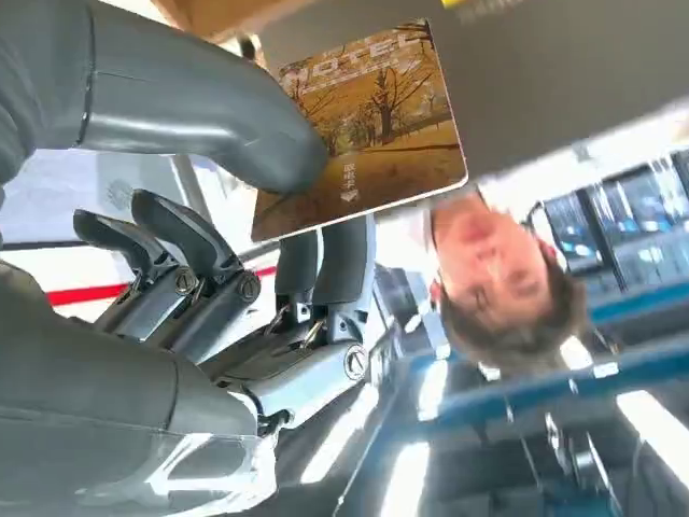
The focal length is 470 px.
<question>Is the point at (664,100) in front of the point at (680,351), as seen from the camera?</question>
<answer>Yes.</answer>
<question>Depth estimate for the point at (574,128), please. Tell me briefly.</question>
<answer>The point at (574,128) lies at roughly 11.1 in from the camera.</answer>
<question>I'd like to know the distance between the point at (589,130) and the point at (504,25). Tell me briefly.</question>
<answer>The 3D distance between the point at (589,130) and the point at (504,25) comes to 3.5 in.</answer>
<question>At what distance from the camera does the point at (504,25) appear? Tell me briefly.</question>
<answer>From the viewpoint of this photo, the point at (504,25) is 12.0 in away.</answer>
